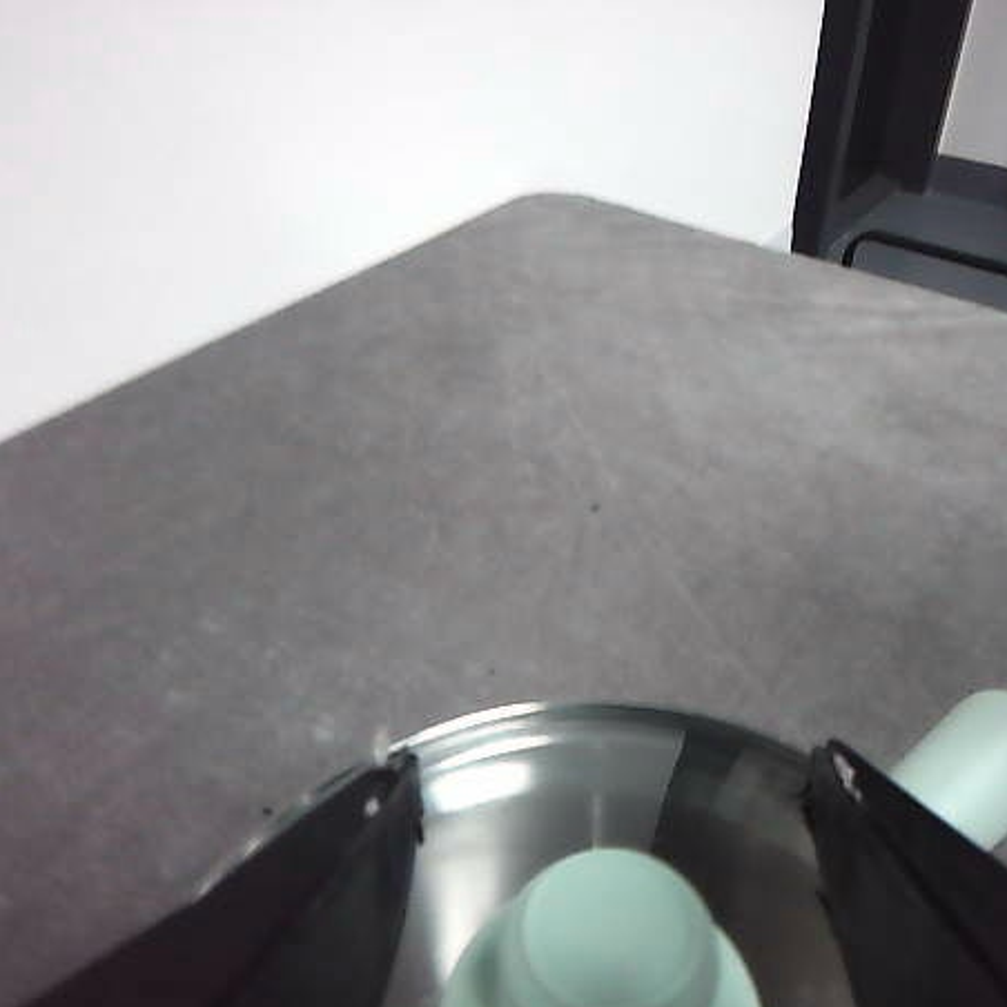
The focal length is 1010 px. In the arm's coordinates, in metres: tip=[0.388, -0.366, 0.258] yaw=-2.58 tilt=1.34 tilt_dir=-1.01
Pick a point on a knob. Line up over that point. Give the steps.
Knob: at (602, 970)
Spot straight below the gripper: (627, 954)
Error right in the picture ~ -0.004 m
Error up in the picture ~ -0.002 m
Picture right, in the arm's axes = (cos(yaw), sin(yaw)) = (cos(-2.58), sin(-2.58)) = (-0.846, -0.533)
Picture up, in the arm's axes = (-sin(yaw), cos(yaw)) = (0.533, -0.846)
Move = error right * picture right + error up * picture up = -0.004 * (-0.846, -0.533) + (-0.002) * (0.533, -0.846) = (0.002, 0.004) m
Target = tip + move = (0.388, -0.366) + (0.002, 0.004) = (0.390, -0.362) m
Length of the move = sqrt(0.002**2 + 0.004**2) = 0.004 m
Lined up before moving (within 0.02 m)? 0.004 < 0.02, so yes
